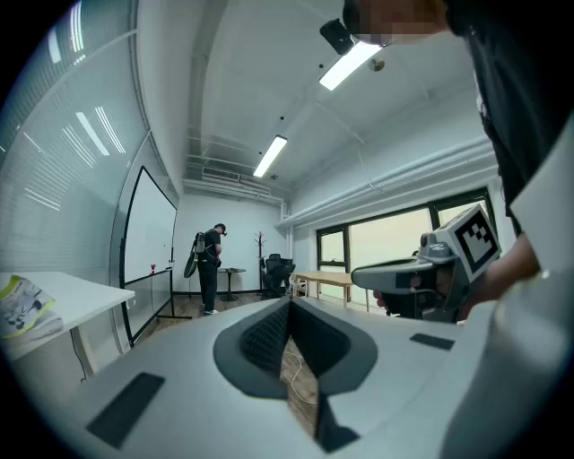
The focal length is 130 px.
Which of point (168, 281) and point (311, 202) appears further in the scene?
point (311, 202)

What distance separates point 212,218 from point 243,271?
5.307ft

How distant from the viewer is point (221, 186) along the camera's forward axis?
319.9 centimetres

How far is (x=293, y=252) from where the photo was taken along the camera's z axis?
397.5cm

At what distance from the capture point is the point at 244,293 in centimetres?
338.5

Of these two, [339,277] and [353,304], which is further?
[353,304]

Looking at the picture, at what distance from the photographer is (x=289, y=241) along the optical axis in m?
3.937

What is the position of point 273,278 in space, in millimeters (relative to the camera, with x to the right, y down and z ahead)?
(-291, 1091, 2856)

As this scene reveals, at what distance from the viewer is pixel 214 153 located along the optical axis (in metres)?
2.875

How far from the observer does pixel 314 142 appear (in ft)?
8.405

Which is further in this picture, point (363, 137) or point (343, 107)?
point (363, 137)

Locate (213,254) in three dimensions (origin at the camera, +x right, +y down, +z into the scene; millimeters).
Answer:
(-1239, 431, 2105)

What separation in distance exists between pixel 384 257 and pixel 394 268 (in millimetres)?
2764

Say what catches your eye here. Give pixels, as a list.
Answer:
- book [22, 306]

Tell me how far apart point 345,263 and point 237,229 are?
2894 millimetres

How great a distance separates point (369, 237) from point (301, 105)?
2750 mm

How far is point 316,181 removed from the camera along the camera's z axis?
3360mm

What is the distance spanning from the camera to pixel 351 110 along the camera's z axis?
5.738 ft
